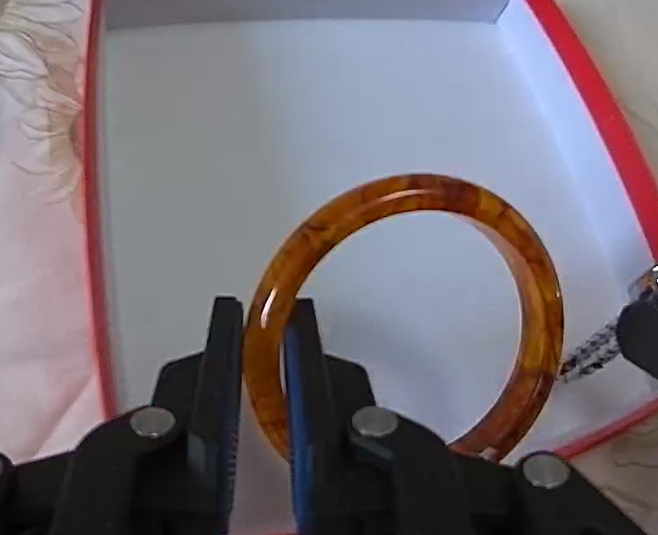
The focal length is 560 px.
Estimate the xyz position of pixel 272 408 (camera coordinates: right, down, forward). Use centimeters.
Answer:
(-1.1, 3.1, 11.7)

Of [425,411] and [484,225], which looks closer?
[484,225]

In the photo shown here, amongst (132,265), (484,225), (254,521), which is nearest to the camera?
(484,225)

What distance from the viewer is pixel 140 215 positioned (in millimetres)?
184

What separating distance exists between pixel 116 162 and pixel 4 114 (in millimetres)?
58

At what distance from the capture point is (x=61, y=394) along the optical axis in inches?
6.39

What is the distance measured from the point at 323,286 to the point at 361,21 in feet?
0.426

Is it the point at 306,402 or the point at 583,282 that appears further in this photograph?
the point at 583,282

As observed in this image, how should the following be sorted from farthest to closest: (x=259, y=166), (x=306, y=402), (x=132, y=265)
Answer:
(x=259, y=166)
(x=132, y=265)
(x=306, y=402)

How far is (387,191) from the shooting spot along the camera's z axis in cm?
11.7

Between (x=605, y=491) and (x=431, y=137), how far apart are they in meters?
0.158

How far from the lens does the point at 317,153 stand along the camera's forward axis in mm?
210

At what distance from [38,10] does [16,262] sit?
0.410 feet

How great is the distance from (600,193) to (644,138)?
0.050 metres

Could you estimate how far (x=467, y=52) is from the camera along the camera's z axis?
0.249 m

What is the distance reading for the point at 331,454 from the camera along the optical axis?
0.263 feet

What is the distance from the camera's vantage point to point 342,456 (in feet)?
0.267

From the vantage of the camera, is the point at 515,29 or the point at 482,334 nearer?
the point at 482,334

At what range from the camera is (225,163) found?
19.9 centimetres

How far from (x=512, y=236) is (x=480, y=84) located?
146 millimetres

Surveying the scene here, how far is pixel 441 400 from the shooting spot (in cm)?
18.3

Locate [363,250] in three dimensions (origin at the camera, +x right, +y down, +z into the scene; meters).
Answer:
(0.012, -0.006, 0.198)

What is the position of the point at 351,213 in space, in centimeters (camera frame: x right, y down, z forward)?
(0.5, -1.1, 11.5)
